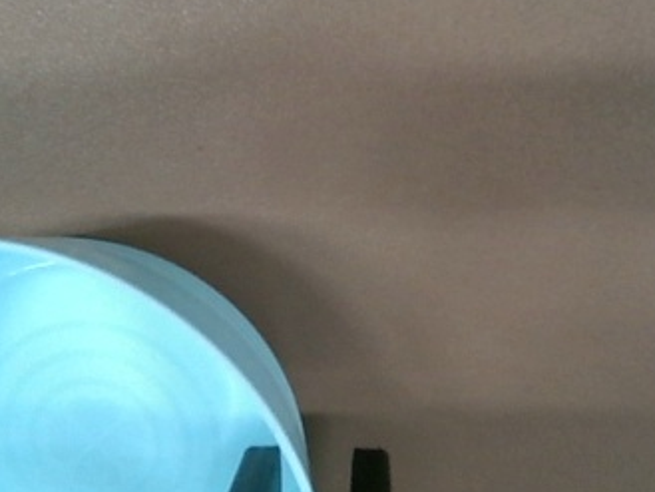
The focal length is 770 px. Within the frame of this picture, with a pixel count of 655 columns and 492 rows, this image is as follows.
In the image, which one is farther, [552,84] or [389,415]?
[389,415]

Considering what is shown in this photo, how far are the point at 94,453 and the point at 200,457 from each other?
25mm

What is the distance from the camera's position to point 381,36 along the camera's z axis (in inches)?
6.07

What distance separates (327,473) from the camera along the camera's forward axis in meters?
0.179

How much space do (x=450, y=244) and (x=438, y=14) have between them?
0.155 feet

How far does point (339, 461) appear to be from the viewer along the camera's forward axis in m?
0.178

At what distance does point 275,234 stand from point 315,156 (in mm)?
19

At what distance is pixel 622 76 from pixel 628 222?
0.099 feet

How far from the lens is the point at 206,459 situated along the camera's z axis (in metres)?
0.176

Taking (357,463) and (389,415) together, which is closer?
(357,463)

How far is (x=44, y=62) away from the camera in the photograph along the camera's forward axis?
16.3cm

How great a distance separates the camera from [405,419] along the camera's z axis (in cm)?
17.4

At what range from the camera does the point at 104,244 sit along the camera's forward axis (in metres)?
0.160

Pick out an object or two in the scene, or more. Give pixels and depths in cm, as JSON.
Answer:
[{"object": "blue bowl", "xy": [6, 473], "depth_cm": 18.3}]

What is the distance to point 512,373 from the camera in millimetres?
168

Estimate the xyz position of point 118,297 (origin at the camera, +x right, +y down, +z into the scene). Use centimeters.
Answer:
(-4.4, 1.1, 16.8)

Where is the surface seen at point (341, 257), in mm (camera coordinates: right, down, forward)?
(3, 2, 166)
